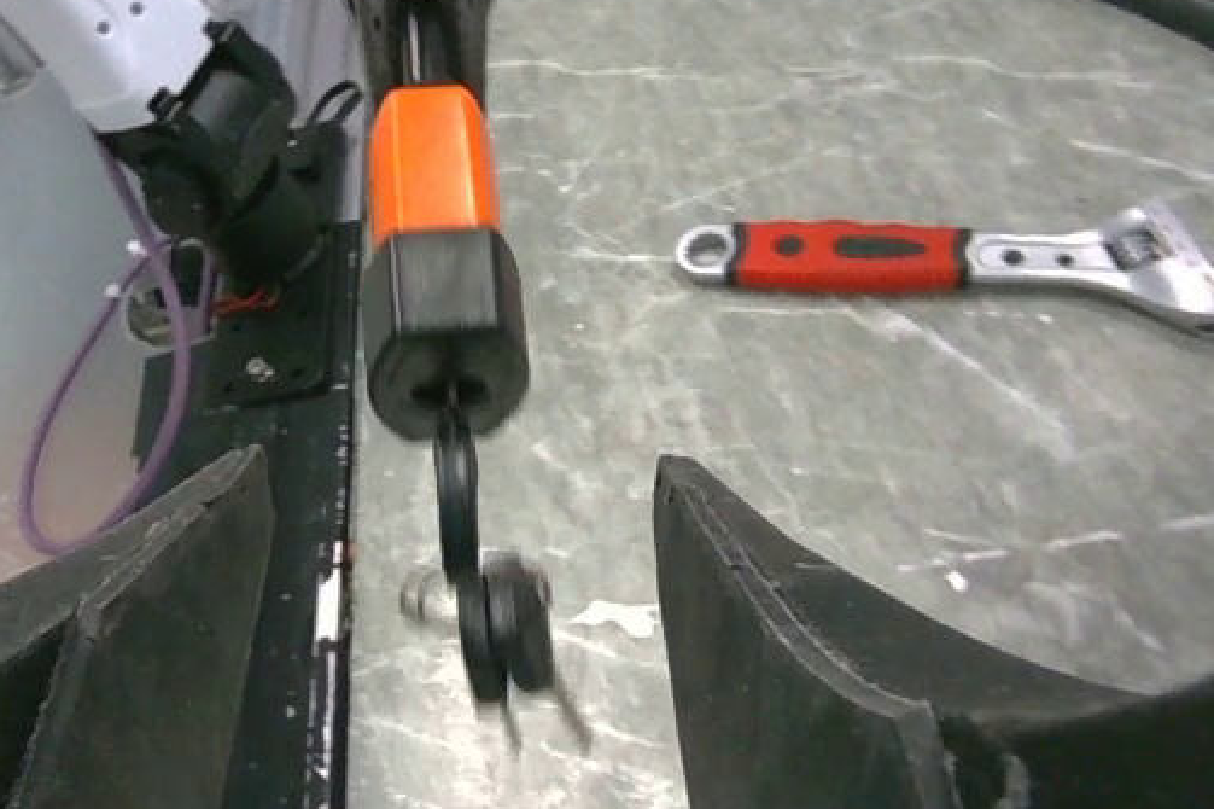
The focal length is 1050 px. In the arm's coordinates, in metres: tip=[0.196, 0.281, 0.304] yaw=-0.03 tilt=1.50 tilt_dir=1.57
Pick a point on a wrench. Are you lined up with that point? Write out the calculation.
Wrench: at (1137, 264)
Spot straight below the gripper: (458, 476)
Error right in the image ≈ 0.201 m
Error up in the image ≈ 0.215 m
Image right, in the arm's axes = (cos(yaw), sin(yaw)) = (cos(-0.03), sin(-0.03)) = (1.000, -0.030)
Image up, in the arm's axes = (-sin(yaw), cos(yaw)) = (0.030, 1.000)
Move = error right × image right + error up × image up = 0.201 × (1.000, -0.030) + 0.215 × (0.030, 1.000) = (0.207, 0.209) m
Goal = tip + move = (0.196, 0.281) + (0.207, 0.209) = (0.403, 0.490) m
Distance to move = √(0.207² + 0.209²) = 0.294 m
Lined up (within 0.02 m)? 0.294 ≥ 0.02, so no
